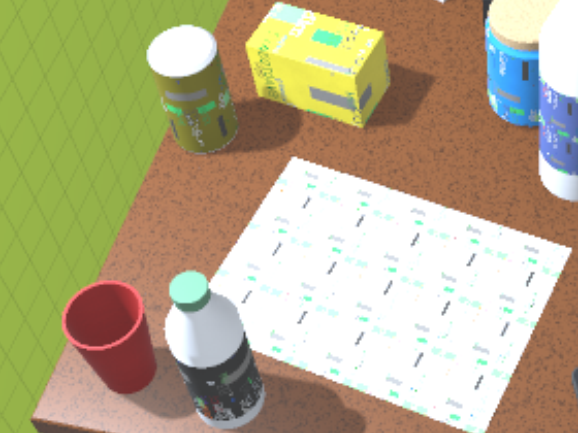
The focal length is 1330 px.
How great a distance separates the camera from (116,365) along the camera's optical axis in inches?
45.25

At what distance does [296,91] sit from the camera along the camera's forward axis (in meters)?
1.350

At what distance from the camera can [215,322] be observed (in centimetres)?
105.8

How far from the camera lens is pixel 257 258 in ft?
4.154

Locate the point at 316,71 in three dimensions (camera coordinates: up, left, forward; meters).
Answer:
(0.143, -0.027, 1.305)

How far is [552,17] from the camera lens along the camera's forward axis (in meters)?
1.110

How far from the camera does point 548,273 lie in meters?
1.206

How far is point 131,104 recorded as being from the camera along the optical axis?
1687 millimetres

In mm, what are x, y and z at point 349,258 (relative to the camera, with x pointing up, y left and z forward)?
(-40, -57, 1250)

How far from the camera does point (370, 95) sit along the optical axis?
1.334 metres

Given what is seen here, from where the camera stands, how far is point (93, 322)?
1184 mm
